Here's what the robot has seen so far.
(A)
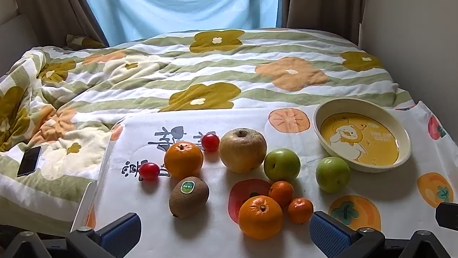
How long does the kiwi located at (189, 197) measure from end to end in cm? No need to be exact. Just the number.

6

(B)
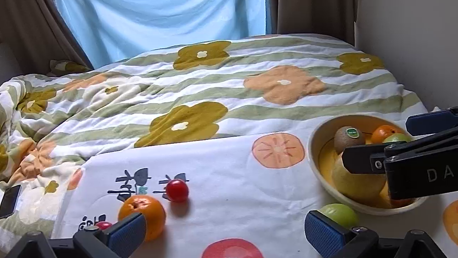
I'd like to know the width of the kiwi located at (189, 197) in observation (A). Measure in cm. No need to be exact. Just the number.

4

